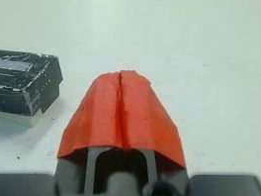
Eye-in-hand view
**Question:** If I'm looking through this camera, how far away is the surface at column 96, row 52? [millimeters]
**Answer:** 346 mm

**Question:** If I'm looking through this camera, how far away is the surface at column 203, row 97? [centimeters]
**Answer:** 29 cm

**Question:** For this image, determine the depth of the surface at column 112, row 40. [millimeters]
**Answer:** 375 mm

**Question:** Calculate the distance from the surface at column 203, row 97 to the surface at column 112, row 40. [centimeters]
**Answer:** 15 cm

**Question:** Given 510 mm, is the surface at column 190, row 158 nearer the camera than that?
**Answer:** yes

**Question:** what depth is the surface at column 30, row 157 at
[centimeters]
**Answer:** 21 cm

